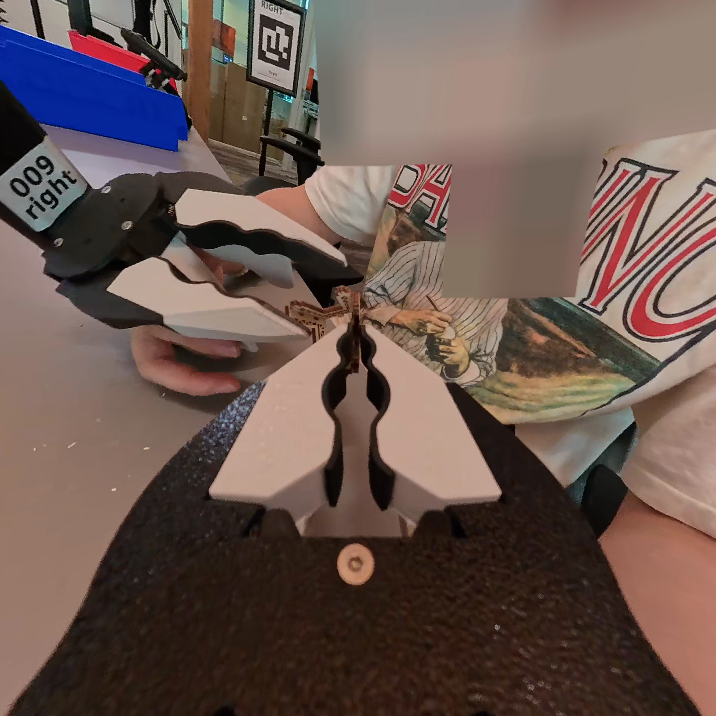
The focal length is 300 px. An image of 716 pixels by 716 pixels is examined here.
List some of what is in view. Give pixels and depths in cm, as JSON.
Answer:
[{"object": "blue bin", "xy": [97, 97], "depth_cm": 54.0}, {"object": "model", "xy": [310, 316], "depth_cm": 14.7}, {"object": "white printed shirt", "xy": [581, 348], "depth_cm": 24.1}, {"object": "grey table", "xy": [77, 426], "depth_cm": 16.6}, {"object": "red bin", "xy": [104, 50], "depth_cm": 97.4}]

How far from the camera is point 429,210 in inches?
12.63

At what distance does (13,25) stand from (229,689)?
5.355 metres

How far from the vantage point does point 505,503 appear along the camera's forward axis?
63 mm

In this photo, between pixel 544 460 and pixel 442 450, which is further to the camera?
pixel 544 460

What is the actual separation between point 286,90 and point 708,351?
1.939 metres

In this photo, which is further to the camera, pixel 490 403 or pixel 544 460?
pixel 544 460

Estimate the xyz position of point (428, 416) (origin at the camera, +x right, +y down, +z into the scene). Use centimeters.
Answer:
(2.0, 1.6, 8.4)

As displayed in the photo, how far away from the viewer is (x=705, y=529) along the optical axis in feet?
0.617

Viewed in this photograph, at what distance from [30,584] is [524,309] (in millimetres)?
341

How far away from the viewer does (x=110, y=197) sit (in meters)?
0.169

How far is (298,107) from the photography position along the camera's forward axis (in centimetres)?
408.0

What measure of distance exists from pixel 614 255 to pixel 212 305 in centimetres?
27.2

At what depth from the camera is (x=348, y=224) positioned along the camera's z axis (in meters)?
0.402

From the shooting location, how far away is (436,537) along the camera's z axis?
0.186 feet

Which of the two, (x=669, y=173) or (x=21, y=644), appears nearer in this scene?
(x=21, y=644)

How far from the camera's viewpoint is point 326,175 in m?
0.381

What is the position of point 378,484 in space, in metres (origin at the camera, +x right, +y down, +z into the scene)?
(0.005, 0.032, 0.076)
